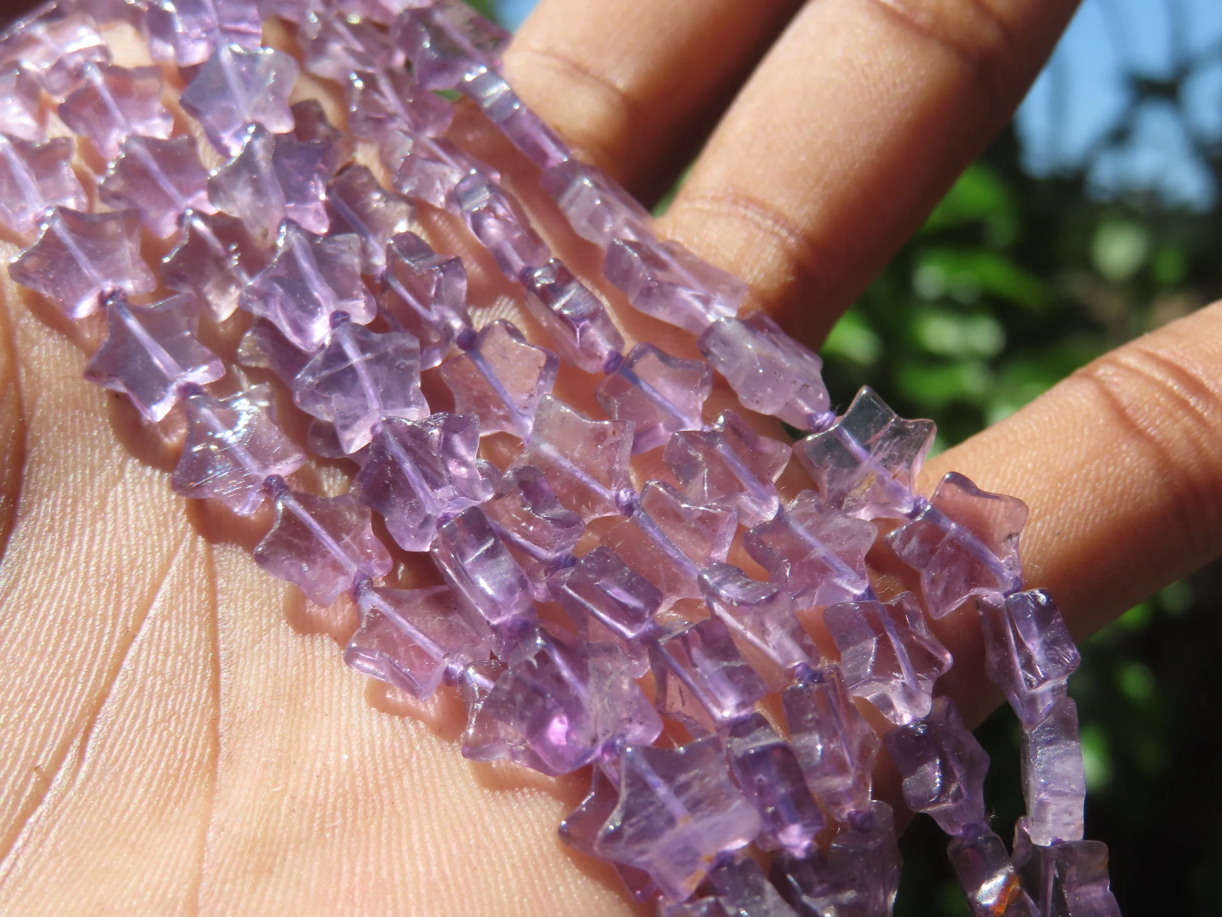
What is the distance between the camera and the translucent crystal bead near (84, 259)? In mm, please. 116
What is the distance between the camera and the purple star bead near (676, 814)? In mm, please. 98
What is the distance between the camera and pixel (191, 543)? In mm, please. 112
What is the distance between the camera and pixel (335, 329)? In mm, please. 115
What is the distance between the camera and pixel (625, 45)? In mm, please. 143
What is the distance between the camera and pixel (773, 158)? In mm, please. 137
